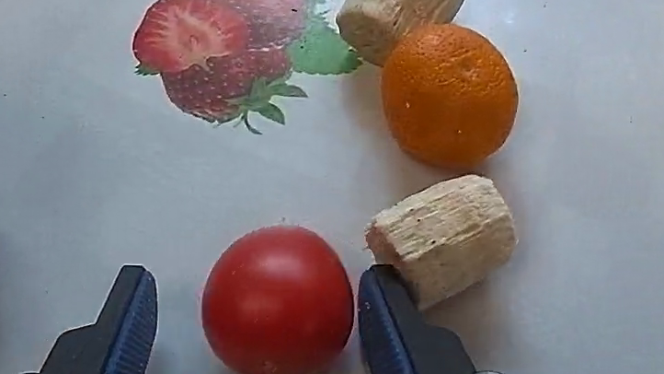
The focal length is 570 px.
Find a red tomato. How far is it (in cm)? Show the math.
Location: (277, 300)
Endpoints: (201, 304), (354, 304)
Size in pixels = 354 - 201 = 153 px
Physical size ≈ 3.0 cm
Depth = focal length · physical size / size in pixels = 570 · 3.0 / 153 = 11.2 cm
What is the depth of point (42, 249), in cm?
14.4
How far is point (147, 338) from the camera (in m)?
0.113
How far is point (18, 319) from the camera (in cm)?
13.3
